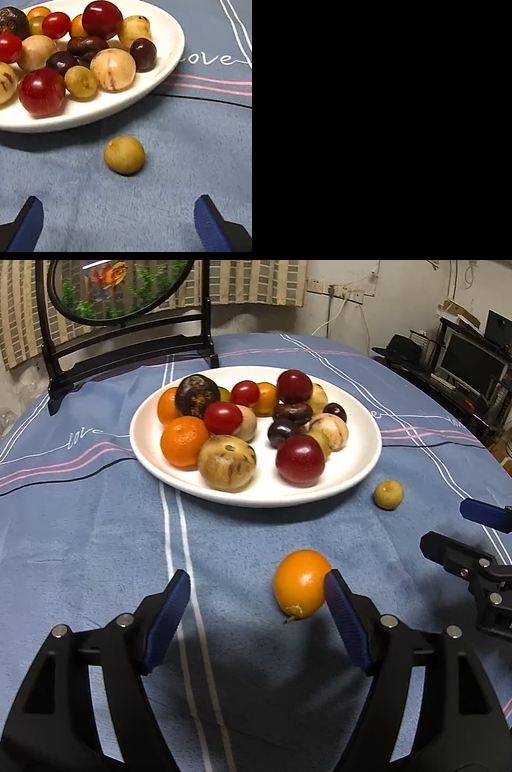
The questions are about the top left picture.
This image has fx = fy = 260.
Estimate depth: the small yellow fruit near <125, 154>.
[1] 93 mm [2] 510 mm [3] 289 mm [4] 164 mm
[4] 164 mm
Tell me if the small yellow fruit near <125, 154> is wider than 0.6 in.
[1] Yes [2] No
[1] Yes
